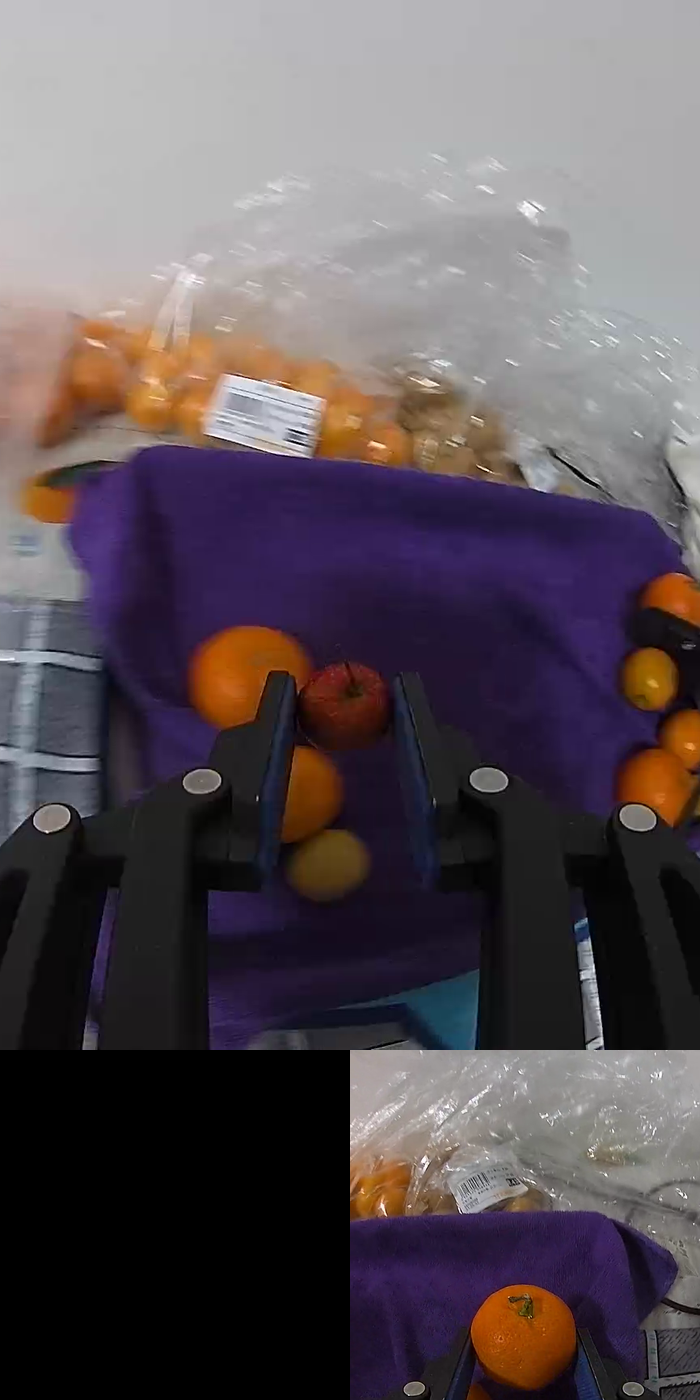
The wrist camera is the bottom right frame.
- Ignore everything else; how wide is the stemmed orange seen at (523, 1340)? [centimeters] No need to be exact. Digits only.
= 4
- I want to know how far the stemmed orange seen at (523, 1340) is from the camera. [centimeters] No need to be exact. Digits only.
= 10
